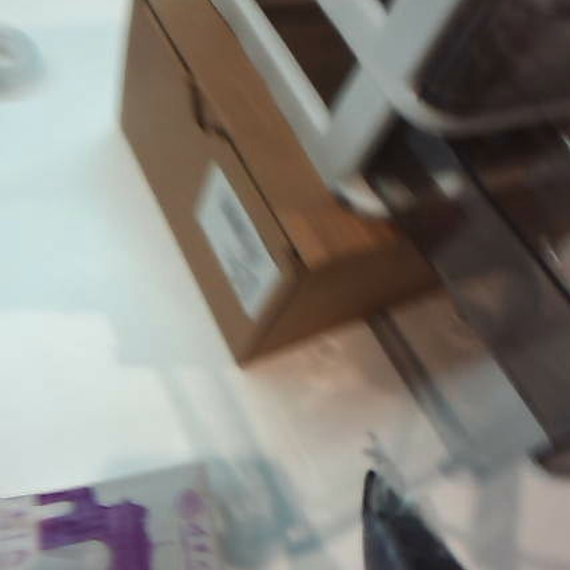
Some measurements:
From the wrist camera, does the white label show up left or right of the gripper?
right
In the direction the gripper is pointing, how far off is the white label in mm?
153
